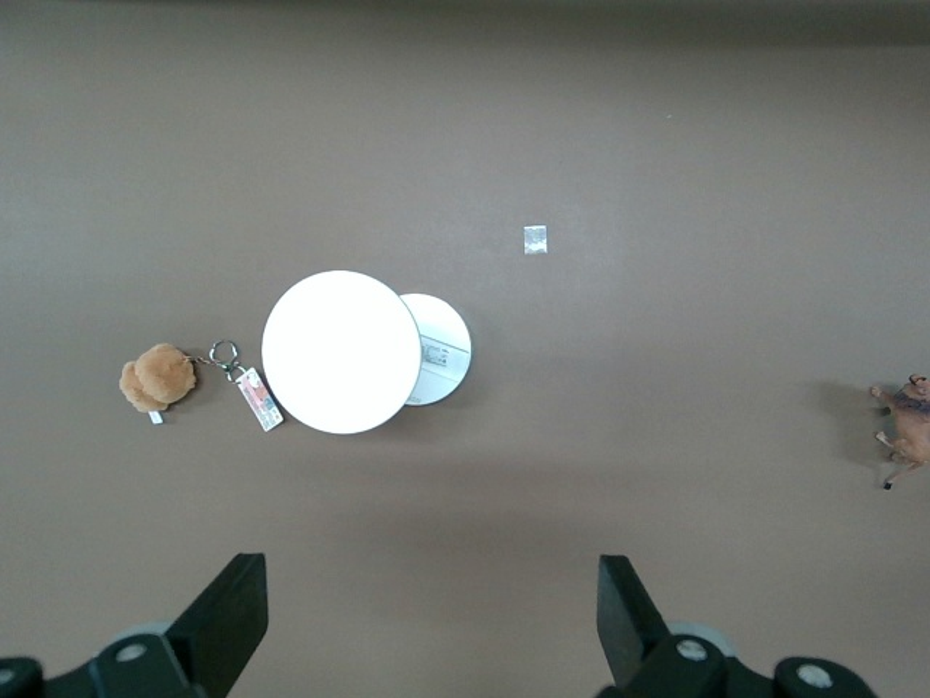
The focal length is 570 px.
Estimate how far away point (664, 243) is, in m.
0.605
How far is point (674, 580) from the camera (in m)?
0.621
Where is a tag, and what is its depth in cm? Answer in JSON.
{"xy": [250, 384], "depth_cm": 62.9}
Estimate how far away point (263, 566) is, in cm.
15.8
